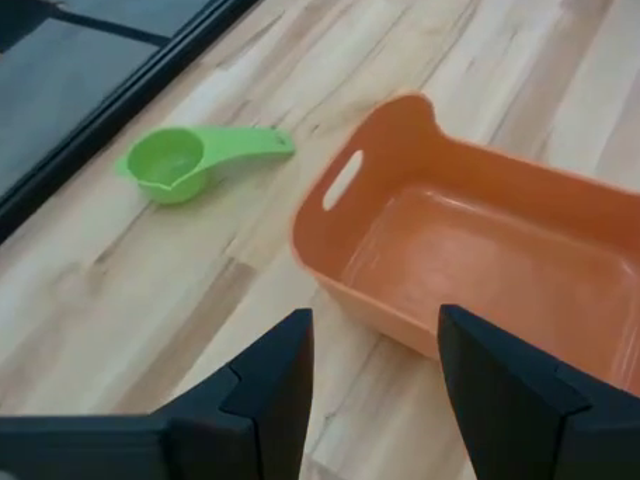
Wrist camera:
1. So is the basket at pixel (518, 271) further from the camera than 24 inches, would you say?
No.
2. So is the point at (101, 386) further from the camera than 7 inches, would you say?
Yes.
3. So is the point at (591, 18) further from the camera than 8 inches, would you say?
Yes.
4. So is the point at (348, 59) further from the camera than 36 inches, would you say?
No.
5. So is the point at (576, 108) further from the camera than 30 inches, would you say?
No.
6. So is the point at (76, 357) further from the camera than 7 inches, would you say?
Yes.
